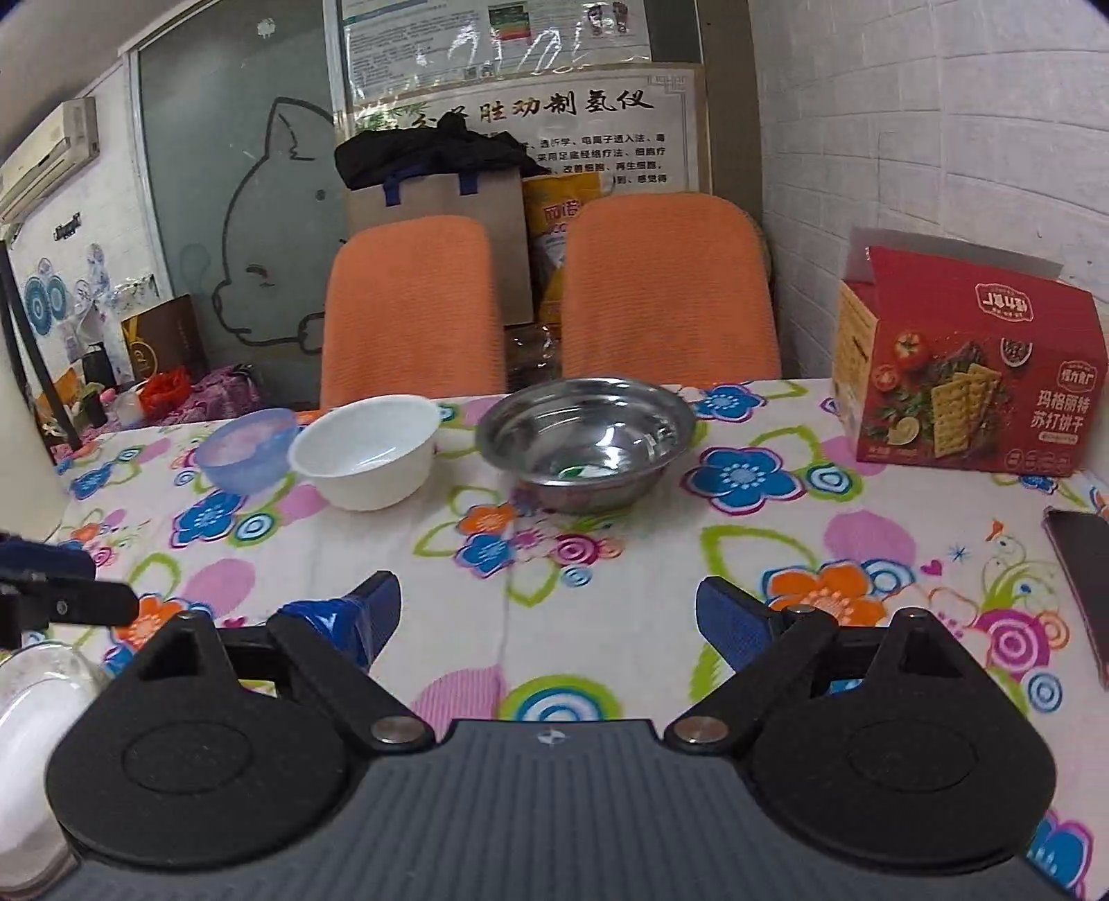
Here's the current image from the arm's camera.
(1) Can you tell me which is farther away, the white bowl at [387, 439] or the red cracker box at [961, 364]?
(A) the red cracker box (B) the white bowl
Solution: (B) the white bowl
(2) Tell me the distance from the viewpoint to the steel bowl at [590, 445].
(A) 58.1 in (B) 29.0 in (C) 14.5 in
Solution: (C) 14.5 in
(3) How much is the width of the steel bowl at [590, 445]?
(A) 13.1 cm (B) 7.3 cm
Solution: (A) 13.1 cm
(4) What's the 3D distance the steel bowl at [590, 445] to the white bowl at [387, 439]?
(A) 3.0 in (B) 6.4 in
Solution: (B) 6.4 in
